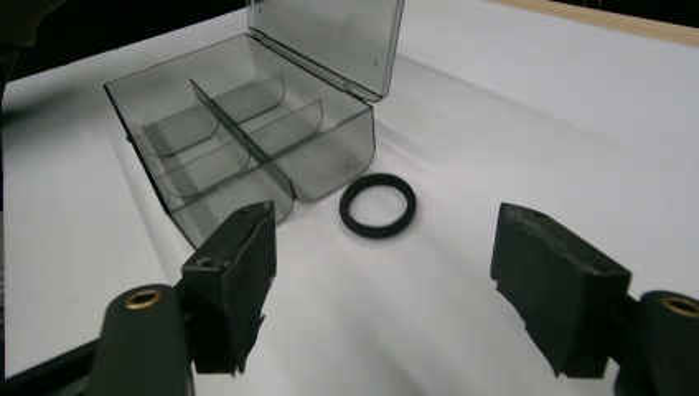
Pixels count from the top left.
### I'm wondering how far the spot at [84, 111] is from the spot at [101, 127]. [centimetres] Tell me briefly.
Measured point to point, the spot at [101, 127] and the spot at [84, 111] are 5.0 centimetres apart.

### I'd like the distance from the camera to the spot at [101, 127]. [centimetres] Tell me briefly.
From the viewpoint of this photo, the spot at [101, 127] is 32.5 centimetres away.

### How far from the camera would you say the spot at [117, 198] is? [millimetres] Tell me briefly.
The camera is separated from the spot at [117, 198] by 251 millimetres.

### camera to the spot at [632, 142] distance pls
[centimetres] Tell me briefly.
From the viewpoint of this photo, the spot at [632, 142] is 22.3 centimetres away.

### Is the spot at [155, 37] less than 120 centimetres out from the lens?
Yep.

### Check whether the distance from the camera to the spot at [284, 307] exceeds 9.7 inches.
Nope.

